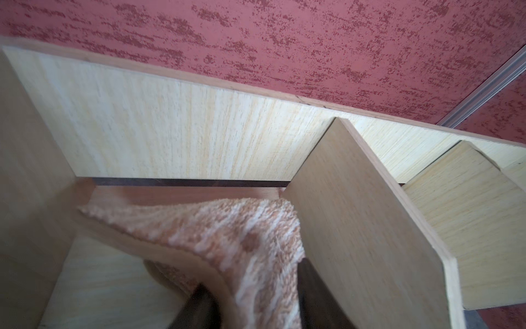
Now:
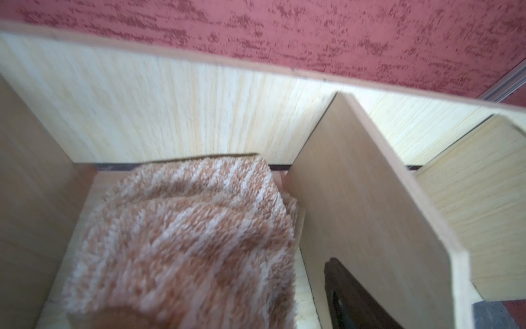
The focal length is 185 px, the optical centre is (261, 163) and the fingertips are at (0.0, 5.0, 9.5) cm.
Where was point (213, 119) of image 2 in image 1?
[223, 137]
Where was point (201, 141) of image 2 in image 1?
[209, 157]
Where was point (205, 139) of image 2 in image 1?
[213, 156]
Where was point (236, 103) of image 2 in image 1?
[246, 124]
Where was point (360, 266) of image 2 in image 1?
[362, 276]
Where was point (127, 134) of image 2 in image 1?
[138, 149]
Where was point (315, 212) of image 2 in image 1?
[315, 227]
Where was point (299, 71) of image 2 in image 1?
[303, 99]
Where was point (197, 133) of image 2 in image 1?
[205, 150]
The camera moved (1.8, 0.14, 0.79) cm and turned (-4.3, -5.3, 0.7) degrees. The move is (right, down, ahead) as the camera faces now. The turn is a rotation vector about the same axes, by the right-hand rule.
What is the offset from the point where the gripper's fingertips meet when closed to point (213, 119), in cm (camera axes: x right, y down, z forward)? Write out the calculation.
In image 1: (223, 137)
Lens distortion: small
Without the rotation = (223, 137) rotated by (4.3, 5.3, -0.7) degrees = (240, 124)
Shift in x = 240 - 213 = 27 px
Pixels from centre = 240 - 261 = -21 px
Depth = (focal length * move right - pixels from centre * move ahead) / shift = (185 * 1.8 - (-21) * 0.79) / 27 = (333 - (-16.59)) / 27 = 349.59 / 27 = 12.9 cm
Right of the camera: about -3.3 cm
Down from the camera: about -2.9 cm
Offset = (right, down, depth) - fingertips = (-3.3, -2.9, 12.9) - (0.0, 5.0, 9.5) = (-3.3, -7.9, 3.4) cm
Is that point where the fingertips would close? no
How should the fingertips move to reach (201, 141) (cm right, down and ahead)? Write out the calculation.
In image 1: (209, 157)
Lens distortion: small
Without the rotation = (209, 157) rotated by (4.3, 5.3, -0.7) degrees = (227, 144)
Shift in x = 227 - 201 = 26 px
Pixels from centre = 227 - 261 = -34 px
Depth = (focal length * move right - pixels from centre * move ahead) / shift = (185 * 1.8 - (-34) * 0.79) / 26 = (333 - (-26.86)) / 26 = 359.86 / 26 = 13.8 cm
Right of the camera = (x - centre x) * depth / focal length = (201 - 261) * 13.8 / 185 = -4.5 cm
Down from the camera = (y - centre y) * depth / focal length = (141 - 163) * 13.8 / 185 = -1.6 cm
Offset = (right, down, depth) - fingertips = (-4.5, -1.6, 13.8) - (0.0, 5.0, 9.5) = (-4.5, -6.6, 4.3) cm
Is that point where the fingertips would close? no
